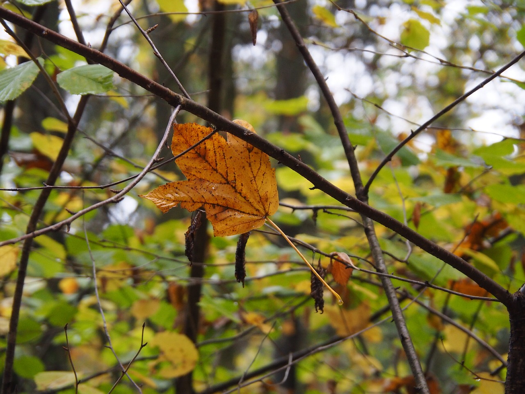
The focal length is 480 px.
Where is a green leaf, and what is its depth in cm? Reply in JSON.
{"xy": [86, 80], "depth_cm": 46.8}
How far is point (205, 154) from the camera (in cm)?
41.1
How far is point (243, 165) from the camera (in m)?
0.42
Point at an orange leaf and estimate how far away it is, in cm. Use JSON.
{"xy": [220, 180], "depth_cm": 41.7}
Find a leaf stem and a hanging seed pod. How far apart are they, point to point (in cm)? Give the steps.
Leaf stem: pixel (306, 262), depth ≈ 39.9 cm
Hanging seed pod: pixel (241, 258), depth ≈ 45.0 cm
Offset in the image plane ≈ 5.7 cm
Depth offset = 45.0 − 39.9 = 5.1 cm
Total distance = √(offset in the image plane² + depth offset²) = √(5.7² + 5.1²) = 7.6 cm
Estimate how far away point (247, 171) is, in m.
0.42
